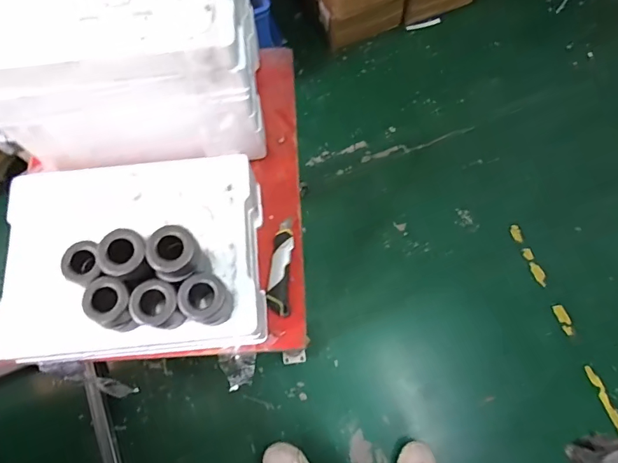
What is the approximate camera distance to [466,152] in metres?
1.497

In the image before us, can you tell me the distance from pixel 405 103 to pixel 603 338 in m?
1.000

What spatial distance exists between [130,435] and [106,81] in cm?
106.3

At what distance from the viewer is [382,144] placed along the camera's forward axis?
62.08 inches

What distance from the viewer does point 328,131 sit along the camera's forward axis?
5.231ft

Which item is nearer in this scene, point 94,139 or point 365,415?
point 94,139

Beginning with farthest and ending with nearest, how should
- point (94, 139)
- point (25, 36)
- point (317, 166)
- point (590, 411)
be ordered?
1. point (317, 166)
2. point (590, 411)
3. point (94, 139)
4. point (25, 36)

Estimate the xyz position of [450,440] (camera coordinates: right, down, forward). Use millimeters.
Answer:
(414, 612, 1300)

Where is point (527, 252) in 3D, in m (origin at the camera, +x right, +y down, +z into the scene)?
(0.707, 0.067, 1.434)

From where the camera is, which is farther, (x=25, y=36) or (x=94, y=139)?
(x=94, y=139)

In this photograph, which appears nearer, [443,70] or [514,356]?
[514,356]

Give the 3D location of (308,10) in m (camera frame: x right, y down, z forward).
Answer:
(-0.002, -0.864, 1.733)

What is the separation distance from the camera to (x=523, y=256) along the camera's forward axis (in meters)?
1.430

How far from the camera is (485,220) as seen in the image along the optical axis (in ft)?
4.772

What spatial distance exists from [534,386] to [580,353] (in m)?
0.185

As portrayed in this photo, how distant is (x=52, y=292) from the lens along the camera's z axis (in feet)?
2.269

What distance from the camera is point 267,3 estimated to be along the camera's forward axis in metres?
1.380

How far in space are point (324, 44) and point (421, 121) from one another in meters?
0.529

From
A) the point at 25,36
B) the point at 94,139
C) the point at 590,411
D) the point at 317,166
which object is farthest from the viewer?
the point at 317,166

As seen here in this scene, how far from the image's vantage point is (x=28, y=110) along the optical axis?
0.634 metres

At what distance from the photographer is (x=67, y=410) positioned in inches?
49.60

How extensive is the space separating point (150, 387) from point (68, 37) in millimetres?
1043

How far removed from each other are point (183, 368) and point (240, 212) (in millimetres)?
829
